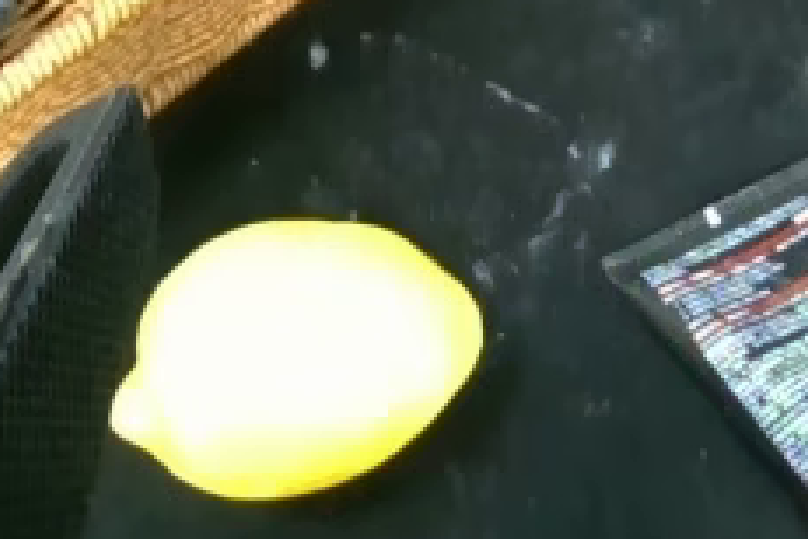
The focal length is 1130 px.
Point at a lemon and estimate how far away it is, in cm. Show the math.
Pixel: (295, 355)
Edge pixels: (191, 486), (394, 232)
Apparent size = sqrt((394 - 191)**2 + (486 - 232)**2) = 325 px
True size ~ 7.4 cm
Distance from the camera = focal length * true size / apparent size = 1130 * 7.4 / 325 = 25.7 cm
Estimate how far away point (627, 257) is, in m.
0.33
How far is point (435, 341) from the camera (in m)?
0.27
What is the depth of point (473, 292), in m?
0.32
